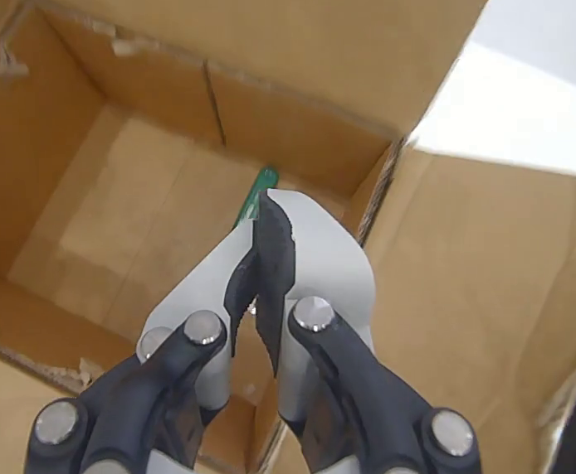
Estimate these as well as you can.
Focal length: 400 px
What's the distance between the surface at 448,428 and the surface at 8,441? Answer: 253 millimeters.
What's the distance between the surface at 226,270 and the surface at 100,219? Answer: 350 millimeters.
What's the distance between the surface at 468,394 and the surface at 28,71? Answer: 387 millimeters.
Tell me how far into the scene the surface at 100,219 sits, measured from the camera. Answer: 406 millimeters.
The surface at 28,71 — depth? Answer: 305 millimeters.
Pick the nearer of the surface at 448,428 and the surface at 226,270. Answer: The surface at 448,428.
